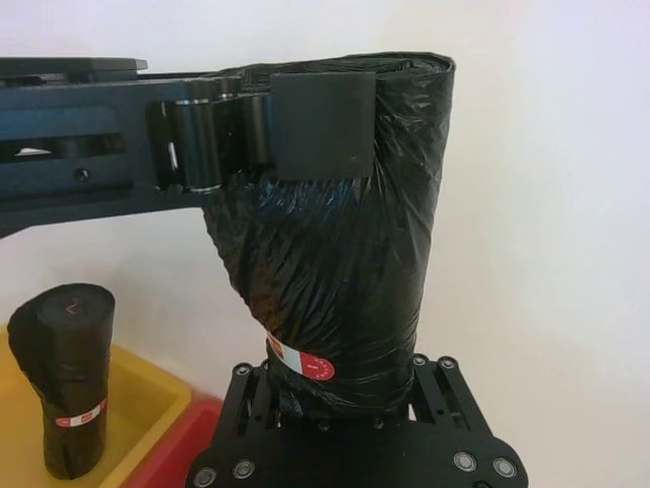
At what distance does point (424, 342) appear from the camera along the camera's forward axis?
0.882 feet

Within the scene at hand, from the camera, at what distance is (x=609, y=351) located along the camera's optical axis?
0.233 meters

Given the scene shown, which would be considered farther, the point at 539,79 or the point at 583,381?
the point at 583,381

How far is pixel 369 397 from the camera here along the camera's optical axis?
0.114 meters

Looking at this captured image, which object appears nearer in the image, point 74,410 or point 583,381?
point 583,381

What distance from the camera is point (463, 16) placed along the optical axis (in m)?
0.197

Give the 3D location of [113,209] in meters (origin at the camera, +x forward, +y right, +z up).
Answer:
(0.078, -0.042, 0.007)

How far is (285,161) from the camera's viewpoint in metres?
0.075

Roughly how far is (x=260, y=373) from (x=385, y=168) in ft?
0.314

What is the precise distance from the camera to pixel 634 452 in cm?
25.1

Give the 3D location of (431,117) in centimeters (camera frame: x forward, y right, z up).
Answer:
(7.9, 2.1, 2.5)

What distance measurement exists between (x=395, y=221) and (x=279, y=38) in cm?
18.6

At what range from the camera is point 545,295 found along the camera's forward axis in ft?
0.765

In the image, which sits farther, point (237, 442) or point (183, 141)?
point (237, 442)

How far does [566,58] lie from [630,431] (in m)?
0.226

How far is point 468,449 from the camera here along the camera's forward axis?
0.335 feet

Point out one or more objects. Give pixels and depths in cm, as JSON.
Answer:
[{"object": "garbage bag", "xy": [340, 255], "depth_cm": 8.6}]

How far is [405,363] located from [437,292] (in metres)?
0.143
